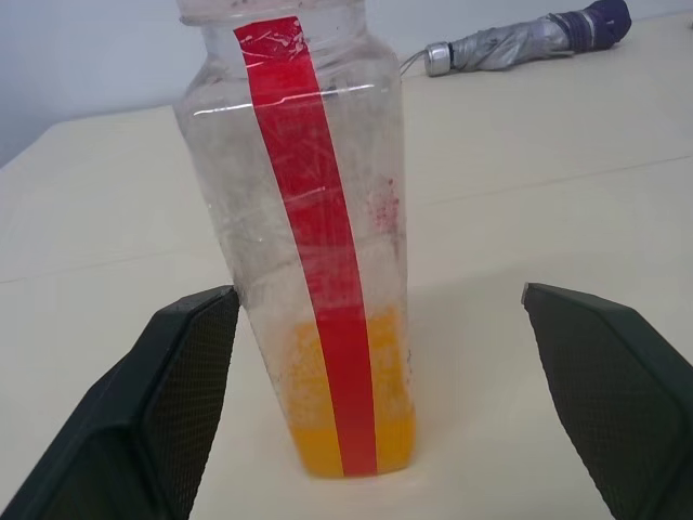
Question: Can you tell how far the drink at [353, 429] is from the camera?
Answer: Roughly 132 mm from the viewpoint.

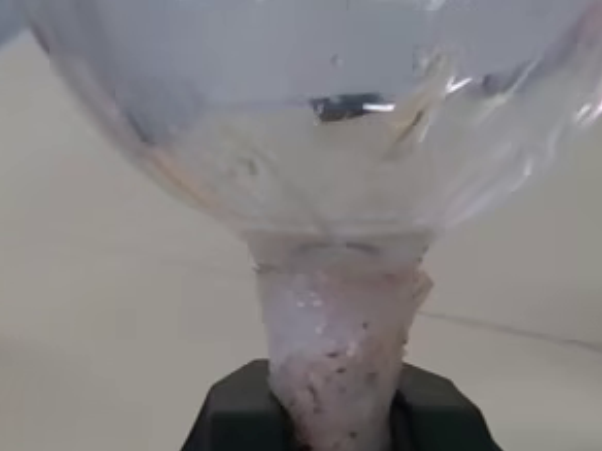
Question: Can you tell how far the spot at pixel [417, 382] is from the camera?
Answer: Roughly 84 mm from the viewpoint.

